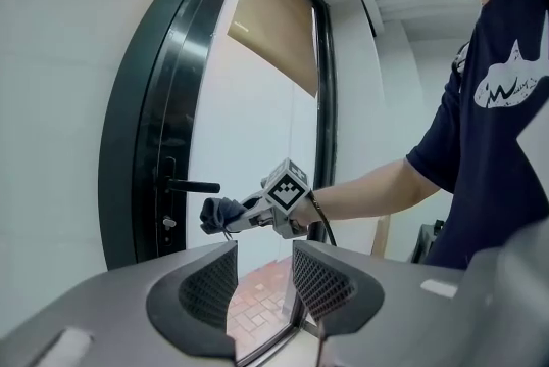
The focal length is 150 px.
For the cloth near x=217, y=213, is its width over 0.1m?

No

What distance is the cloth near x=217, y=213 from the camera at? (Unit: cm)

30.8

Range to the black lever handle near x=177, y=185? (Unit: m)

0.298

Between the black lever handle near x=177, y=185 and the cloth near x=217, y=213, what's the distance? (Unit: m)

0.104

